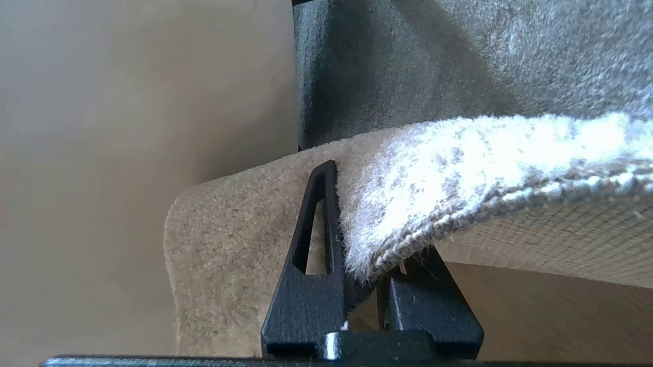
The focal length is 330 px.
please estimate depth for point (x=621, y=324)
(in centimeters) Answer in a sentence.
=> That's 23.2 centimetres.
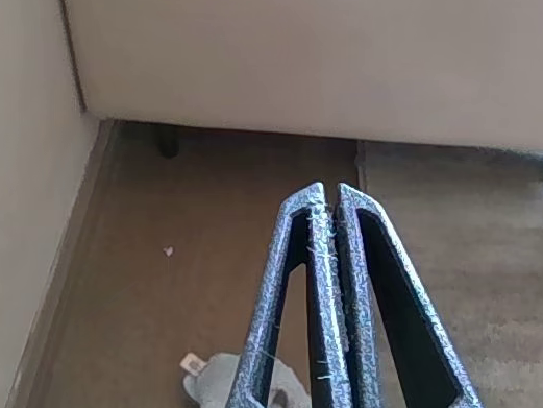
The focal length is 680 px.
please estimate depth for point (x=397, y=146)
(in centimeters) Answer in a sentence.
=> That's 115.4 centimetres.
